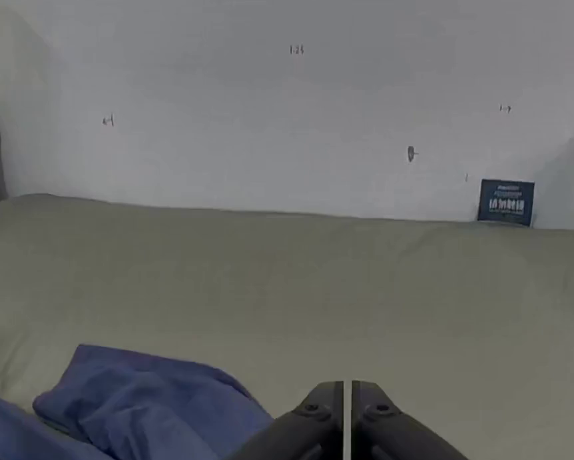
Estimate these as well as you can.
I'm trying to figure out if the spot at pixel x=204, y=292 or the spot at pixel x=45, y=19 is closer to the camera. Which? the spot at pixel x=204, y=292
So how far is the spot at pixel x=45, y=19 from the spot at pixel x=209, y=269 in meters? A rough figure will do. 1.19 meters
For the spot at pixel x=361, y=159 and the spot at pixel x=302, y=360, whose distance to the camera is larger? the spot at pixel x=361, y=159
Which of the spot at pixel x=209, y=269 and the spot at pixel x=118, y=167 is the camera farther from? the spot at pixel x=118, y=167
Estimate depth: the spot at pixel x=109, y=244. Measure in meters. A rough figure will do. 0.83 meters
